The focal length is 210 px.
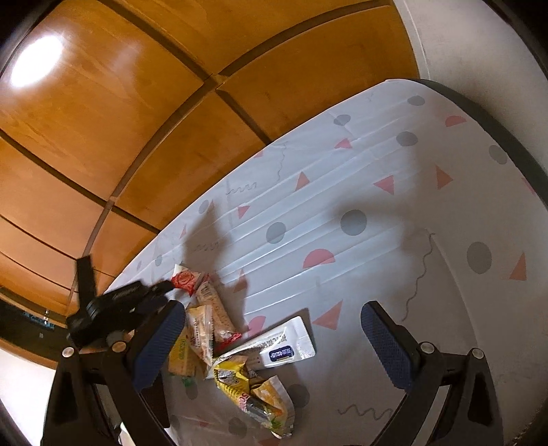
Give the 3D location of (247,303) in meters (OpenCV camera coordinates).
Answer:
(-0.031, 0.081, 0.258)

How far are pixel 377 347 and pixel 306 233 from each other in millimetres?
177

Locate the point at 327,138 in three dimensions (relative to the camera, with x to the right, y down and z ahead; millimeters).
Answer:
(86, -156, 296)

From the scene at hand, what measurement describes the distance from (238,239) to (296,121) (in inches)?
10.01

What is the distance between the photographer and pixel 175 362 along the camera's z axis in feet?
0.851

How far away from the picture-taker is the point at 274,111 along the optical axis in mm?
342

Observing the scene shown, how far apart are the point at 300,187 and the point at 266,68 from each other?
0.725 feet

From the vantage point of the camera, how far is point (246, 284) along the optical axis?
10.70 inches

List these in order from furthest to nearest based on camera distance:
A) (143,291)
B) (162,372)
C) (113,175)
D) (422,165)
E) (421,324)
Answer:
(113,175)
(162,372)
(143,291)
(422,165)
(421,324)

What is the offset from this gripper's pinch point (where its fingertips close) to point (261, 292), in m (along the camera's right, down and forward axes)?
(-0.014, 0.029, 0.124)

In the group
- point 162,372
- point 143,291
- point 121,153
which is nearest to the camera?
point 143,291

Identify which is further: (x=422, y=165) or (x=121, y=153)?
(x=121, y=153)

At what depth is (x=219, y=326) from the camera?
0.777 ft

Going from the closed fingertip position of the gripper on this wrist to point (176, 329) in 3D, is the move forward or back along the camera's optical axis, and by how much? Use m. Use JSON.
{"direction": "back", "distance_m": 0.035}

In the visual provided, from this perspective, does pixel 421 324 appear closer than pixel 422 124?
Yes

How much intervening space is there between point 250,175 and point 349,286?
0.260 m

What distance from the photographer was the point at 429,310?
14.2cm

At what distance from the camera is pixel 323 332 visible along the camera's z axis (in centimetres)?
19.1

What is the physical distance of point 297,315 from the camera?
21.5 centimetres

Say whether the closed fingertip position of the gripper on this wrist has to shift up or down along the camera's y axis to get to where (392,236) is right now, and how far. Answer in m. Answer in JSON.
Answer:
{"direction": "up", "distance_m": 0.039}

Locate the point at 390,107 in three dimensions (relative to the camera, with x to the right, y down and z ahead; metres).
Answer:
(0.187, -0.209, 0.249)

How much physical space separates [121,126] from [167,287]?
1.023 feet

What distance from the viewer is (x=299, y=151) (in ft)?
1.050

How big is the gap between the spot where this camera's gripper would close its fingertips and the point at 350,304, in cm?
9.9

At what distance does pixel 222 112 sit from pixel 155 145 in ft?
0.482

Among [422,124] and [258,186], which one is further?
[258,186]

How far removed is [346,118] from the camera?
0.959ft
